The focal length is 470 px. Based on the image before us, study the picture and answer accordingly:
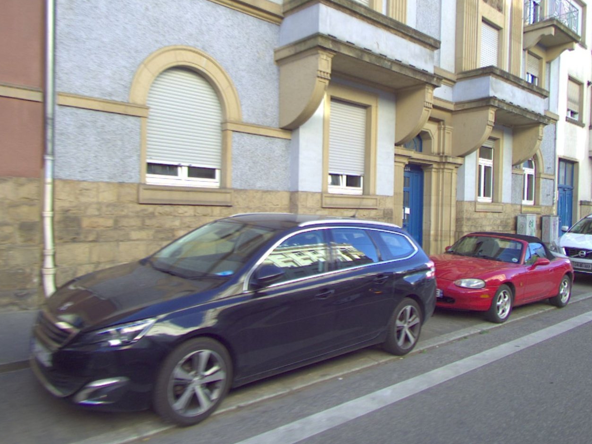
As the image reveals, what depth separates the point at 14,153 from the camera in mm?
5953

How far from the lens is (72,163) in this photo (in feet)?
21.1

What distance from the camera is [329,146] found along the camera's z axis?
9844mm

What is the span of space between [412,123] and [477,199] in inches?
167

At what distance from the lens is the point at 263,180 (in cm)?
879

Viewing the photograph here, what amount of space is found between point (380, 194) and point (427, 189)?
2.98 metres

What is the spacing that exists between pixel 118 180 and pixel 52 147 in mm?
995

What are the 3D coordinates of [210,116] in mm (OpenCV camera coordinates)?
(-1499, -1780, 8128)

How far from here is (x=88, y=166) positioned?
660 centimetres

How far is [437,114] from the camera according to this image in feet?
42.0

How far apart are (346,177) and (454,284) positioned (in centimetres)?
487

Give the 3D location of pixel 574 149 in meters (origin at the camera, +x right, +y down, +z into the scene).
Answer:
(11.36, -2.85, 19.67)

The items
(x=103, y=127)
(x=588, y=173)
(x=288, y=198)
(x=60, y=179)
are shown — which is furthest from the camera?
(x=588, y=173)

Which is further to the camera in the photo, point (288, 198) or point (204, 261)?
point (288, 198)

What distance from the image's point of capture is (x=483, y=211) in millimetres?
14023

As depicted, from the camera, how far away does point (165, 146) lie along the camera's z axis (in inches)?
298

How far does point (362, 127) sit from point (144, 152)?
5.24 metres

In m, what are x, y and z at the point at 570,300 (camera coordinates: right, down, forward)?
(4.83, 1.33, 8.52)

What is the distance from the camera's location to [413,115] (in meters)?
10.7

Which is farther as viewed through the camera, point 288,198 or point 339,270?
point 288,198

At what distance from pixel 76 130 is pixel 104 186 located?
0.84 meters

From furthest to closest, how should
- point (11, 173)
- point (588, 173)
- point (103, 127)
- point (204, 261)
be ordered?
point (588, 173) → point (103, 127) → point (11, 173) → point (204, 261)

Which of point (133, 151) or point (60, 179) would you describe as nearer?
point (60, 179)
